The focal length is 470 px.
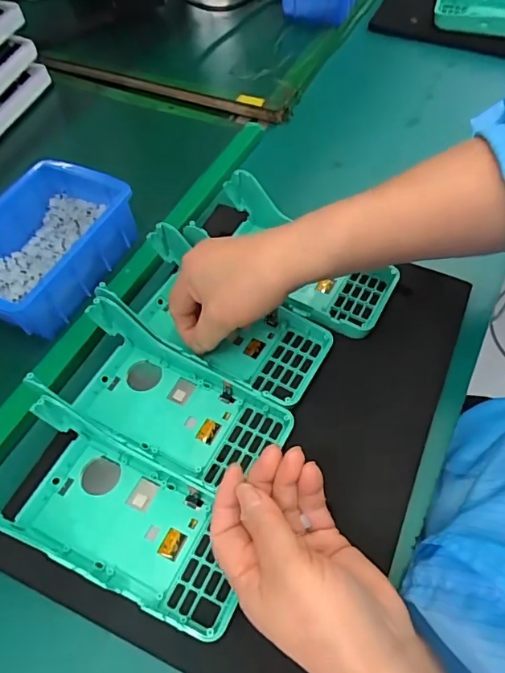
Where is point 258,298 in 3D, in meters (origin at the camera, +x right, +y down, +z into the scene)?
(0.005, -0.025, 0.311)

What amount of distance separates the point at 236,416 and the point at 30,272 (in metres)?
0.22

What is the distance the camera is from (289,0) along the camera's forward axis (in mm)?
641

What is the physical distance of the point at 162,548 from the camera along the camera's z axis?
0.30 metres

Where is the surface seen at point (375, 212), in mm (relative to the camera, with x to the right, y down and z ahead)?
(78, -77, 291)

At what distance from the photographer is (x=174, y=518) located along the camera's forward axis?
0.31 metres

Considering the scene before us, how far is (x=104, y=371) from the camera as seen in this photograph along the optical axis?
37.3 centimetres

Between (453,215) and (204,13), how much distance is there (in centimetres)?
53.6

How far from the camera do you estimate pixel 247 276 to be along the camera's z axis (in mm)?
306

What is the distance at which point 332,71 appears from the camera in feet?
1.95

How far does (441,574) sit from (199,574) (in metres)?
0.15

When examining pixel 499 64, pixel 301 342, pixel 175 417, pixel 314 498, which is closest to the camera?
pixel 314 498

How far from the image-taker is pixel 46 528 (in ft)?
1.03

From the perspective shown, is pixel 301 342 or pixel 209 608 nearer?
pixel 209 608

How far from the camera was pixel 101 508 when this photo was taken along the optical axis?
0.32 m

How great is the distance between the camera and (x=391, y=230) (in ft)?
0.96

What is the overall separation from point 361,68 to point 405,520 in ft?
1.79

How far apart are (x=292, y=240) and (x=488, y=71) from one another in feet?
1.55

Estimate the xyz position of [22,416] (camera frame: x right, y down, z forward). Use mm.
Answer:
(-168, 59, 355)

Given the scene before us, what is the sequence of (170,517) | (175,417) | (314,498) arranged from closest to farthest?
(314,498) < (170,517) < (175,417)

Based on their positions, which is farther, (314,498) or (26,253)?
(26,253)

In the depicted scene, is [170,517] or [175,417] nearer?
[170,517]

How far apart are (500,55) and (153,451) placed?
0.65 metres
